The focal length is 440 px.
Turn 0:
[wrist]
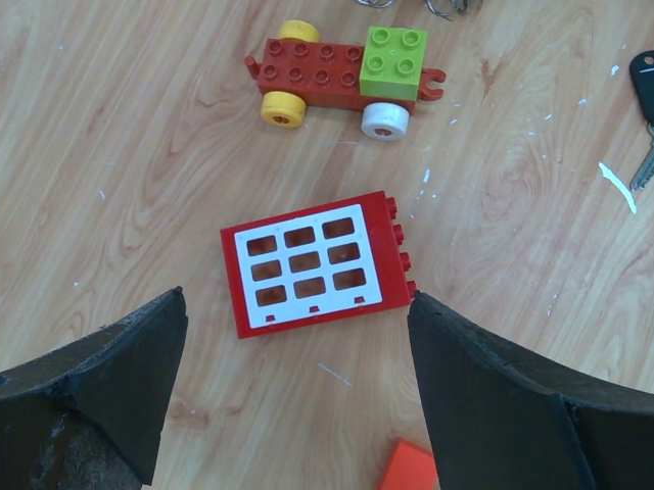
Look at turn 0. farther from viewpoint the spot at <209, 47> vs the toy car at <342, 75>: the spot at <209, 47>
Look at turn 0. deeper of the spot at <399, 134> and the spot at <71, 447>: the spot at <399, 134>
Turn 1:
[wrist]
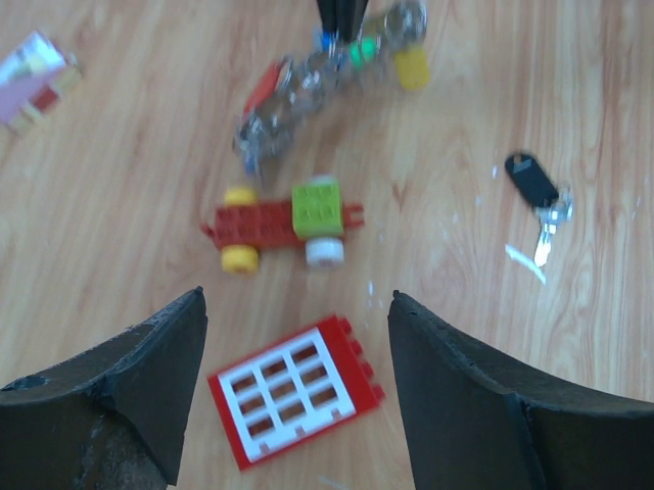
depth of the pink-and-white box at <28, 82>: 41.3 cm
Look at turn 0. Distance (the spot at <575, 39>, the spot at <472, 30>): 6.1 cm
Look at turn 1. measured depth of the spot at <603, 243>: 30.5 cm
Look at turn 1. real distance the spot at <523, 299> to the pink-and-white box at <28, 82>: 47.9 cm
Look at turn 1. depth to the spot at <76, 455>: 6.0 cm
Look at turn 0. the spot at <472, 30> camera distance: 28.6 cm
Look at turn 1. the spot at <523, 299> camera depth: 30.2 cm
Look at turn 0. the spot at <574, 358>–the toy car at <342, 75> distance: 20.5 cm
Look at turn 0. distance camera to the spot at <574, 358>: 25.0 cm
